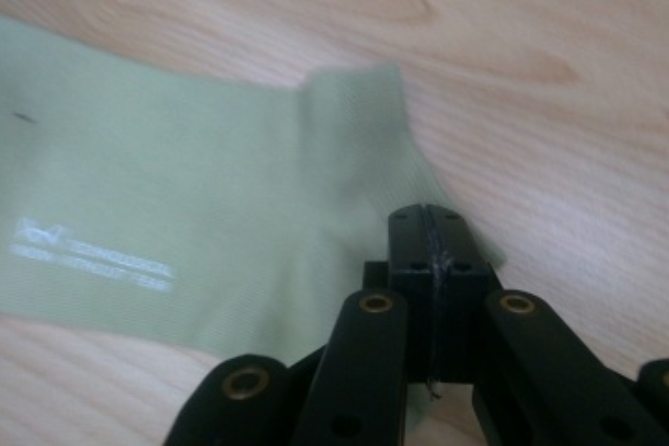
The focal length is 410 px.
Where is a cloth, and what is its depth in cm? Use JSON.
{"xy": [196, 194], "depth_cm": 11.9}
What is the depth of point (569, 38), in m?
0.132
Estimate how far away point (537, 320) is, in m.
0.068
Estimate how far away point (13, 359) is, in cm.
10.8
